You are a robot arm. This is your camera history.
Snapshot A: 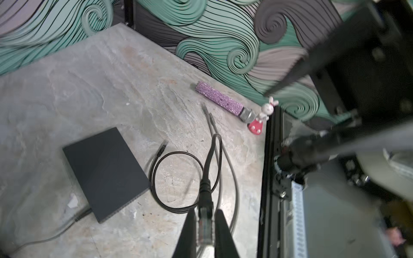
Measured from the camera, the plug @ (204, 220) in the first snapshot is 0.090 metres away.
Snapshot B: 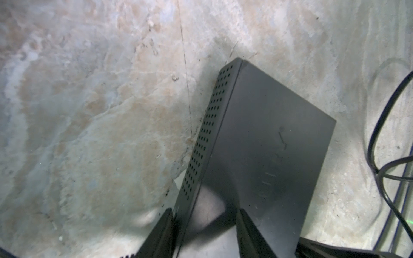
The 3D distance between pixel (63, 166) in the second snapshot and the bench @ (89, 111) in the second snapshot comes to 0.033 metres.
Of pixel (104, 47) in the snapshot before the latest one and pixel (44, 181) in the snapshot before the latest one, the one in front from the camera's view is pixel (44, 181) in the snapshot before the latest one.
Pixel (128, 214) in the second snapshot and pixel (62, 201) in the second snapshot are 0.037 metres apart.
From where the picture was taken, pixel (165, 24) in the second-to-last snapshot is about 0.612 metres away.
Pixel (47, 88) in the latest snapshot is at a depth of 0.078 metres.
